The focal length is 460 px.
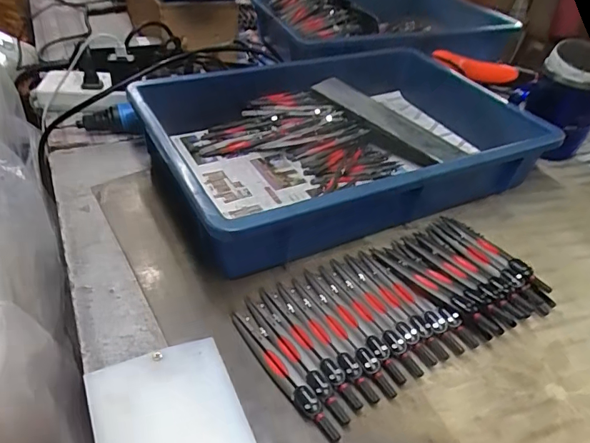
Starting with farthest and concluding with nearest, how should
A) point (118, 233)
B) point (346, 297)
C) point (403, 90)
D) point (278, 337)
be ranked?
point (403, 90) → point (118, 233) → point (346, 297) → point (278, 337)

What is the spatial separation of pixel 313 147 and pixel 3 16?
923 mm

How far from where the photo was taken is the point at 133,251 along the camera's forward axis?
0.429 meters

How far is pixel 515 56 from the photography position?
1.939m

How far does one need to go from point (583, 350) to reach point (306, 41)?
0.575 m

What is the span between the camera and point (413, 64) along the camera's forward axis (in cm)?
69.3

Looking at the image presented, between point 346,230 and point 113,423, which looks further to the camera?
point 346,230

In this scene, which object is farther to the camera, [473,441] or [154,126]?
[154,126]

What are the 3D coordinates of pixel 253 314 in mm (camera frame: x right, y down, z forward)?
(-35, 77, 383)

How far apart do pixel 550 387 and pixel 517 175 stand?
0.265 meters

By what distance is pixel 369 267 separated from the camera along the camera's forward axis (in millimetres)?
434

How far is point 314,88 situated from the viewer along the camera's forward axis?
601 mm

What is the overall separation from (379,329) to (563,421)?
0.147 m

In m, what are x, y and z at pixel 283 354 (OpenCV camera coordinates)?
(-0.008, 0.101, 0.352)

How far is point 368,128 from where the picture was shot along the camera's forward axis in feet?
1.938

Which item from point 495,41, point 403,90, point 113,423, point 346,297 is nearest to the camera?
point 113,423

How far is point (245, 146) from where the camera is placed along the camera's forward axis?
1.852 feet

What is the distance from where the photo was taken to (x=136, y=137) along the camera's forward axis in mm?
579

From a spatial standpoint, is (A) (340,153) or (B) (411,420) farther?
(A) (340,153)

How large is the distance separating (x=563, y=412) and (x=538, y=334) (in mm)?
73

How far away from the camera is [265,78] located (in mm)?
605

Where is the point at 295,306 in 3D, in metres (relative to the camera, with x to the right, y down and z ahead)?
(0.000, 0.071, 0.389)

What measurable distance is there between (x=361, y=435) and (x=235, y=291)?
0.527 feet
